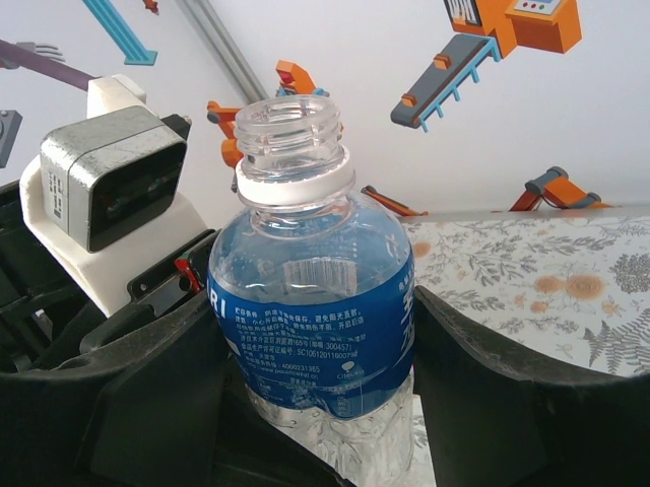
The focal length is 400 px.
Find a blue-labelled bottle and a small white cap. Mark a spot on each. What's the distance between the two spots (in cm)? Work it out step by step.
Blue-labelled bottle: at (310, 283), depth ≈ 10.1 cm
Small white cap: at (265, 193), depth ≈ 10.1 cm
Difference in the image plane ≈ 2.5 cm
Depth difference = 10.1 - 10.1 = 0.0 cm
Distance = √(difference in the image plane² + depth difference²) = √(2.5² + 0.0²) = 2.5 cm
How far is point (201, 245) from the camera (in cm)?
17.0
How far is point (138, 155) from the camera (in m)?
0.131
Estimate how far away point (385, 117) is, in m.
0.684
